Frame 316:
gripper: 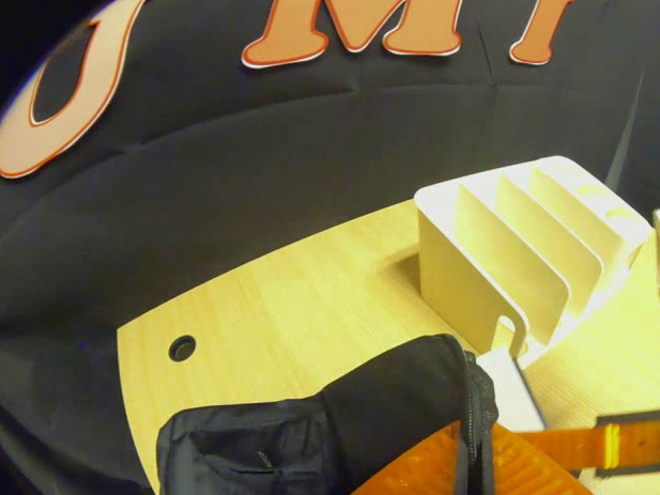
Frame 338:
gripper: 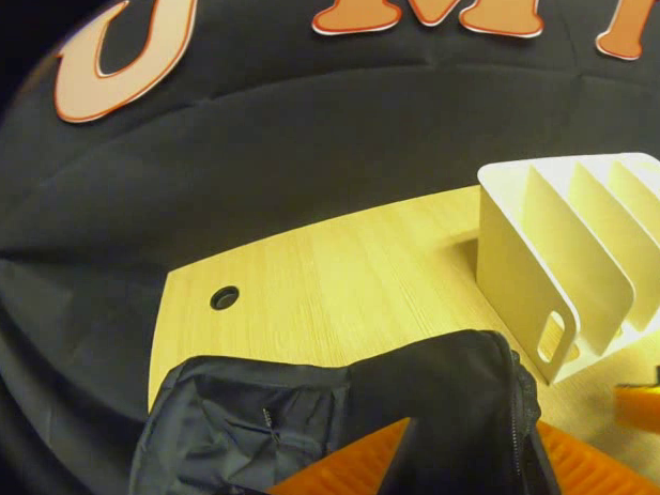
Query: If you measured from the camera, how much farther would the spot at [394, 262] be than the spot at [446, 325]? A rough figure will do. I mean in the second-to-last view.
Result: The spot at [394, 262] sits 13 cm further back.
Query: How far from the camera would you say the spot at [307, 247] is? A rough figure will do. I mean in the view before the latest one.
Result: About 66 cm from the camera.
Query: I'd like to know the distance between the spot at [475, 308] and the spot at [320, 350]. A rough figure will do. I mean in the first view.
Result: approx 22 cm
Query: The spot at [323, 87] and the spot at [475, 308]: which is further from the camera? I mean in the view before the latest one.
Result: The more distant is the spot at [323, 87].
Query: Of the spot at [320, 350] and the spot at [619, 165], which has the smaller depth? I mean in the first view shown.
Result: I'd say the spot at [320, 350].
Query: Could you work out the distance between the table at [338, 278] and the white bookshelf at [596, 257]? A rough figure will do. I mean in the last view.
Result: They're about 36 cm apart.
